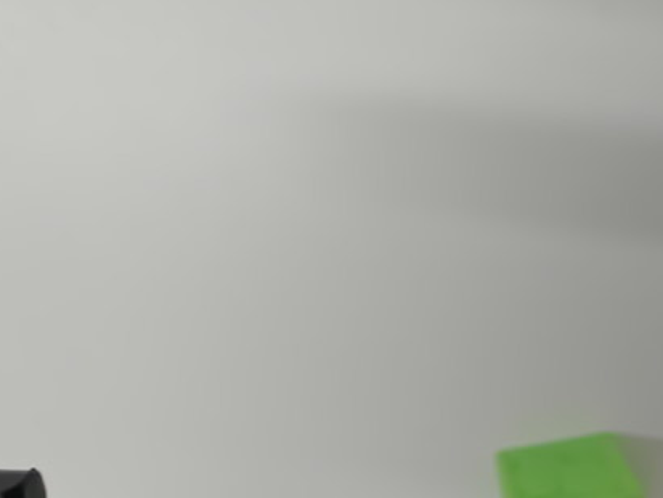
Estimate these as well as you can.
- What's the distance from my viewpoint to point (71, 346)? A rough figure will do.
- 15 inches
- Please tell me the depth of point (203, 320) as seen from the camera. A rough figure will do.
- 14 inches
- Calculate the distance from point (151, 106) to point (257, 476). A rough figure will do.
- 7 inches
